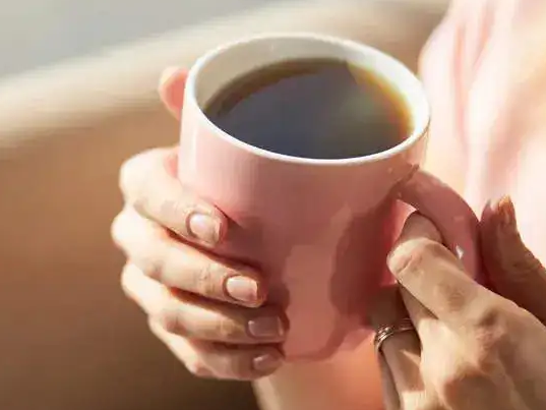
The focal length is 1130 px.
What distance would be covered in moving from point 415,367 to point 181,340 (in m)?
0.16

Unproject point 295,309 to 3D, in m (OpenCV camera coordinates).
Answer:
(0.01, 0.05, 0.54)

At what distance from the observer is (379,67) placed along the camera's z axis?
1.83 ft

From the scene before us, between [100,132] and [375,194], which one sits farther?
[100,132]

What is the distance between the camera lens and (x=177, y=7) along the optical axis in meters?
1.27

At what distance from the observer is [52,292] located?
817mm

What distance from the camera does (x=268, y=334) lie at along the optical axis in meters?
0.54

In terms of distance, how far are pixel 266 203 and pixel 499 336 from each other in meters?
0.11

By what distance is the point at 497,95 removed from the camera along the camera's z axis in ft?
2.33

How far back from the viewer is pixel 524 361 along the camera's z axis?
0.49m

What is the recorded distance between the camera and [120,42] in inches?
51.4

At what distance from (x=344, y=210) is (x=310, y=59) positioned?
104 mm

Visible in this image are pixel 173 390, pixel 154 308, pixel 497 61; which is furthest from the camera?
pixel 173 390

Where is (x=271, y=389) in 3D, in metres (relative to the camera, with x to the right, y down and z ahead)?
(0.00, 0.12, 0.75)

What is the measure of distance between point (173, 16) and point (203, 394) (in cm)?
52

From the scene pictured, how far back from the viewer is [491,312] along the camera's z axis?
479mm

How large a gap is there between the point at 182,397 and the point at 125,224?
1.04 ft

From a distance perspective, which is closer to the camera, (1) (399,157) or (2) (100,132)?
(1) (399,157)

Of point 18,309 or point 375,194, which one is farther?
point 18,309

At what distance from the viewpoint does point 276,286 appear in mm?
527

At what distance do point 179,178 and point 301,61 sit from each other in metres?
0.08

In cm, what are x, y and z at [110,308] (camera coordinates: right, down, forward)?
(-12, 8, 84)

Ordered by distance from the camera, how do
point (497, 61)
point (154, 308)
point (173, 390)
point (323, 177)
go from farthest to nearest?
1. point (173, 390)
2. point (497, 61)
3. point (154, 308)
4. point (323, 177)
